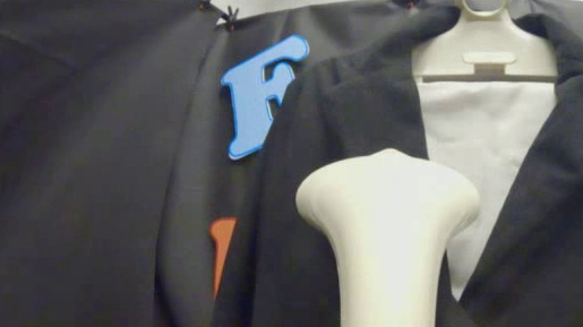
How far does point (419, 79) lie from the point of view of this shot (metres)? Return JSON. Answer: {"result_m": 0.283}
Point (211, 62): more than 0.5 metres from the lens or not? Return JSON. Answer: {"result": true}
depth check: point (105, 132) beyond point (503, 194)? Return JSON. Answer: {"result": true}
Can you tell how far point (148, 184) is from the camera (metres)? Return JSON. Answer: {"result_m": 0.784}
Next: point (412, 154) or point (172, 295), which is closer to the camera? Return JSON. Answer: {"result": "point (412, 154)"}
